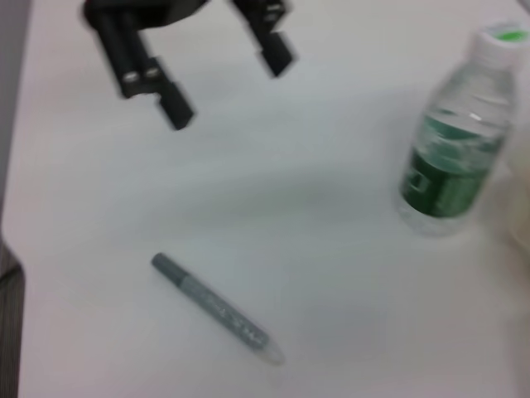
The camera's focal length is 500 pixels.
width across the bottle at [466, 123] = 5.6 cm.
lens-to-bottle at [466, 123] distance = 32.4 cm.
